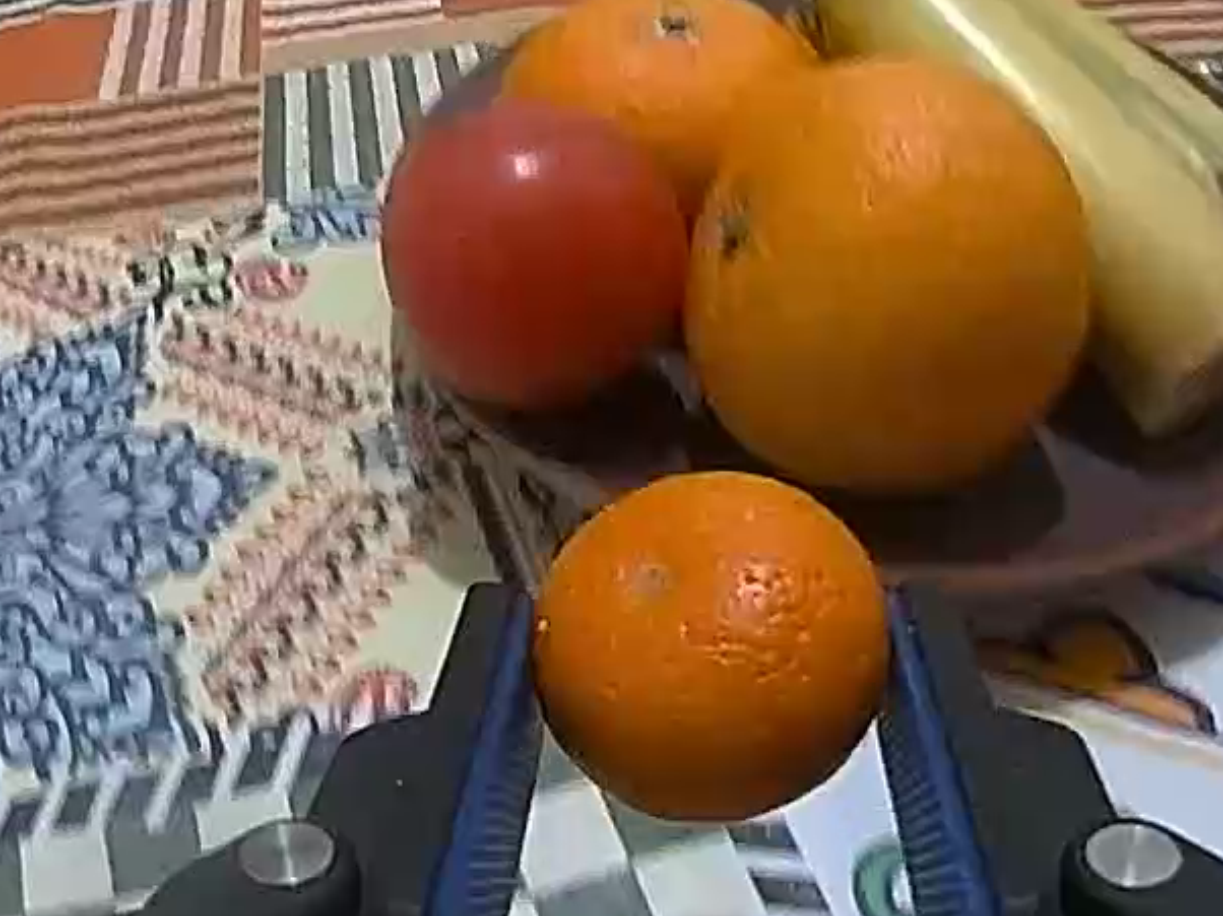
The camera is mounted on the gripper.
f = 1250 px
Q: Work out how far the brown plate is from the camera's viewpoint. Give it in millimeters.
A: 202 mm
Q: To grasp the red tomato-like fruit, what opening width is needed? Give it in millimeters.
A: 47 mm
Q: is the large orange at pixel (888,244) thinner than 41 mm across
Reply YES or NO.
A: NO
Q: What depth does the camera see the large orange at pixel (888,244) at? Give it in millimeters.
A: 168 mm
